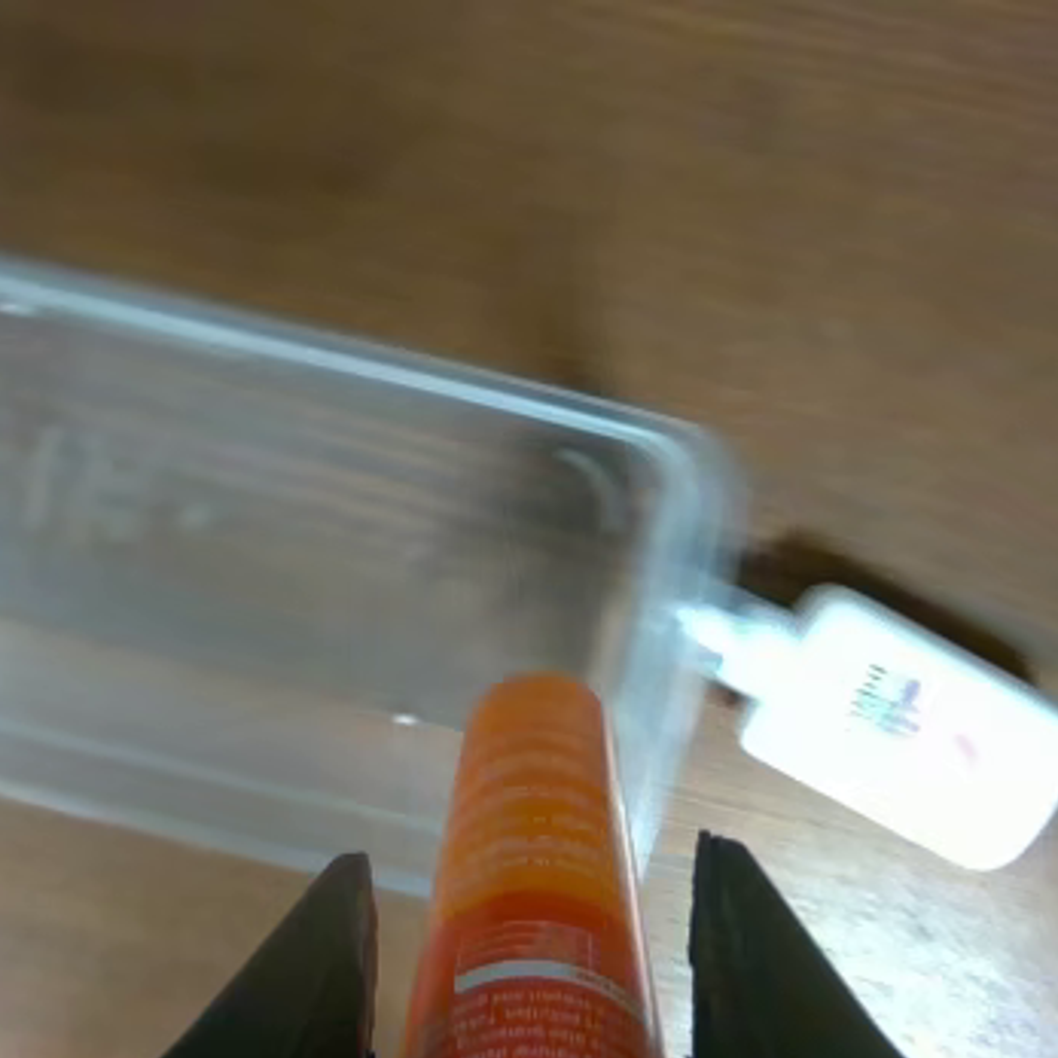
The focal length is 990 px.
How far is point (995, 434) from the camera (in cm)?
33.0
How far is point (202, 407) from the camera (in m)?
0.34
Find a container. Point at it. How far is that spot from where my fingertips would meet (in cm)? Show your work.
Where the fingertips would meet: at (492, 908), depth ≈ 9.5 cm
Container: at (99, 547), depth ≈ 35.0 cm
Ahead = object depth - fingertip depth = 35.0 - 9.5 = 25.5 cm
Right of the fingertips ≈ -14.0 cm
Down from the fingertips ≈ -3.4 cm
Total distance = sqrt(ahead^2 + right^2 + down^2) = sqrt(25.5^2 + (-14.0)^2 + (-3.4)^2) = 29.3 cm
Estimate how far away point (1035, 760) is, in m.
0.32
